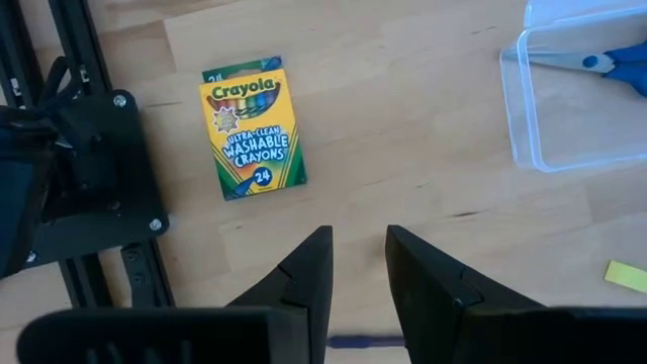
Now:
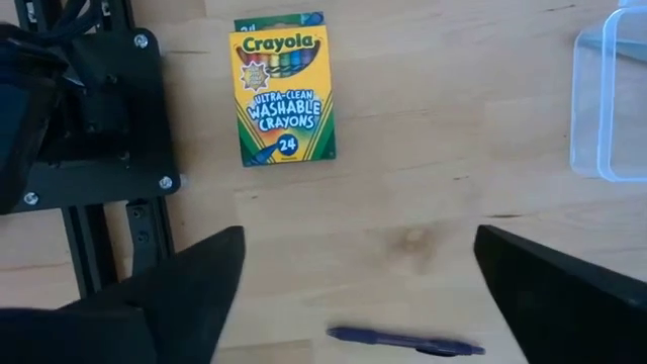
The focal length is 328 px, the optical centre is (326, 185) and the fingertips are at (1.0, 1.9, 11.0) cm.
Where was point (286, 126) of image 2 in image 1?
[259, 160]
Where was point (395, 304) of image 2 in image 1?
[381, 307]
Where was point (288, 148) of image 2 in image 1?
[263, 179]
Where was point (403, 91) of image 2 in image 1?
[360, 116]
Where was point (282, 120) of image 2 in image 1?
[255, 155]
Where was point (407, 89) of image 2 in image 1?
[363, 114]
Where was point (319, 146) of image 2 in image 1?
[291, 174]
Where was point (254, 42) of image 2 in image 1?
[222, 91]
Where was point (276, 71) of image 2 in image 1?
[244, 113]
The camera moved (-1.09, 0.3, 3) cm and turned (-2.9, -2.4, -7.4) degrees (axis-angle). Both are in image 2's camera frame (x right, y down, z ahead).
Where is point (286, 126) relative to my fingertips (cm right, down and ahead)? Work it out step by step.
In image 1: (259, 160)
Lens distortion: small, but the parallax is too slight for a reliable depth
Estimated depth: about 24.8 cm
Right of the camera = (x - centre x) * depth / focal length = (286 - 326) * 24.8 / 328 = -3.0 cm
Down from the camera = (y - centre y) * depth / focal length = (126 - 185) * 24.8 / 328 = -4.5 cm
Offset = (right, down, depth) - fingertips = (-3.0, -4.5, 24.8) - (1.0, 1.9, 11.0) = (-4.0, -6.4, 13.8) cm
Between the fingers? no
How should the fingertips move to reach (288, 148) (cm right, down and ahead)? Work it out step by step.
In image 1: (263, 179)
Lens distortion: small
Without the rotation = (263, 179) rotated by (2.9, 2.4, 7.4) degrees = (279, 155)
Shift in x = 279 - 288 = -9 px, too small to triangulate
Estimated depth: about 24.9 cm
Right of the camera = (x - centre x) * depth / focal length = (288 - 326) * 24.9 / 328 = -2.9 cm
Down from the camera = (y - centre y) * depth / focal length = (148 - 185) * 24.9 / 328 = -2.8 cm
Offset = (right, down, depth) - fingertips = (-2.9, -2.8, 24.9) - (1.0, 1.9, 11.0) = (-3.9, -4.7, 13.9) cm
Between the fingers? no
